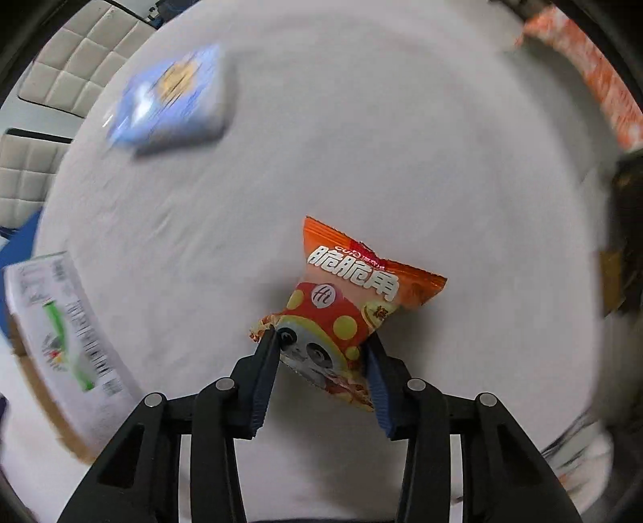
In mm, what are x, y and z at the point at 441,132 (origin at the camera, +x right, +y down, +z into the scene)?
(76, -89, 125)

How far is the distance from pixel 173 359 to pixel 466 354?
246 mm

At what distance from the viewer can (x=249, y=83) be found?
13.3 centimetres

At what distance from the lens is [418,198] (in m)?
0.136

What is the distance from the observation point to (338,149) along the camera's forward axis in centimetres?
13.7

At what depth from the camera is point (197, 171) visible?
15.3cm

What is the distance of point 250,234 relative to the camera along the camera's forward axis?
6.13 inches

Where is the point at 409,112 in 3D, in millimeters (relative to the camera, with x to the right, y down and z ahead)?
(56, -102, 125)

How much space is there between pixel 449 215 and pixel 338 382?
0.378 ft

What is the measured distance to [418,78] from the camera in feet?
0.388

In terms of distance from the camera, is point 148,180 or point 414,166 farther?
point 148,180

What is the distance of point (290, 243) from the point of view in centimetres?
15.3

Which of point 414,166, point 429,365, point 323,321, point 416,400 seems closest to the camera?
point 416,400

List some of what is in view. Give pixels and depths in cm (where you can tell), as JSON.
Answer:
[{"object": "white cloth", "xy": [362, 121], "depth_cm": 13.1}, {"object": "box", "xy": [64, 322]}, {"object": "blue packet", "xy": [173, 101], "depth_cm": 14.1}]

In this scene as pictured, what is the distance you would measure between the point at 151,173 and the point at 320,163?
14.4 centimetres

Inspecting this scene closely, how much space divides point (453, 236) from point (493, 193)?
0.141ft

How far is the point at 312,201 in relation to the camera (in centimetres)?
14.6

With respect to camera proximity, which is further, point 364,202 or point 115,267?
point 115,267
